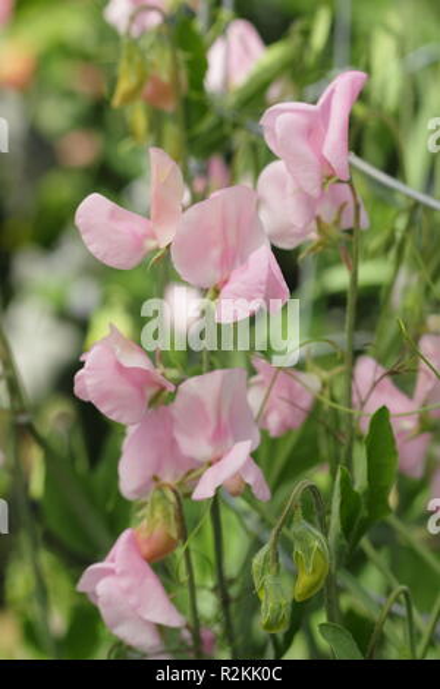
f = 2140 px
What's the camera depth reading for the sweet pea blossom located at column 229, row 254? Report lengths in cm. Digits only. 56.1
Give me the range from the camera to the thin stem located at column 352, row 326. Report lengths in cm. Digits only. 58.2
Find the depth of the green leaf located at column 380, row 463. Report lengths in cm. Digits only. 58.2
Give me the depth of pixel column 267, row 578. Report lengths in cm. Digits only. 54.7
Is it pixel column 311, row 172 or pixel column 129, row 69 that's farther from the camera? pixel column 129, row 69
Find the depth of pixel column 231, row 301. Report lengths in cm. Digits only. 54.7
